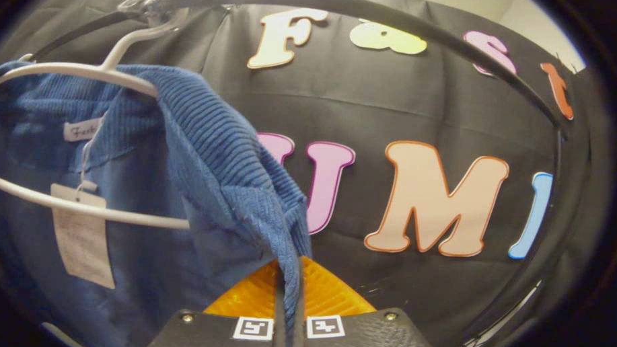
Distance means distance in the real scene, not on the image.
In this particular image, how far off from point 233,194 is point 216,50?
914 millimetres

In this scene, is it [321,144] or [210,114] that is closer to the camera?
[210,114]

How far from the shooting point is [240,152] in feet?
0.346

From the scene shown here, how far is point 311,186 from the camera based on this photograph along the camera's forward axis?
1.764ft

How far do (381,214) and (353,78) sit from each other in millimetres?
414

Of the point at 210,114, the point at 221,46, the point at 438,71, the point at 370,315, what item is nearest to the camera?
the point at 370,315

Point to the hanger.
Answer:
(68, 68)

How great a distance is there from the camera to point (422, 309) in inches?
17.49

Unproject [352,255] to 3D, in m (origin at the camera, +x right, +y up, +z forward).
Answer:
(0.117, -0.239, 0.510)

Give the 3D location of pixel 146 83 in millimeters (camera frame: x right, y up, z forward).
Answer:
(-100, 65, 94)

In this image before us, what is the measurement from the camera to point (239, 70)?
0.648 meters

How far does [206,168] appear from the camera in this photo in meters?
0.103

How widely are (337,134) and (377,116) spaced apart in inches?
4.58

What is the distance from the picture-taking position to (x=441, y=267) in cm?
44.7

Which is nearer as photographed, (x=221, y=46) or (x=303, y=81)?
(x=303, y=81)

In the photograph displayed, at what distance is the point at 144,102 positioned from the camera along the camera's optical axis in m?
0.106

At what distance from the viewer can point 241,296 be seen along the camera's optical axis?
0.085m

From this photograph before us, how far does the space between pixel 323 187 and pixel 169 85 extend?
1.500 ft
